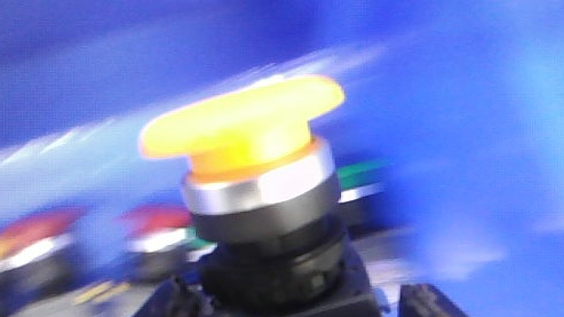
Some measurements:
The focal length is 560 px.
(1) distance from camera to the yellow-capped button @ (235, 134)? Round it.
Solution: Looks like 9 cm.
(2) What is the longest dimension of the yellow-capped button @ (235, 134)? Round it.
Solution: Roughly 4 cm.
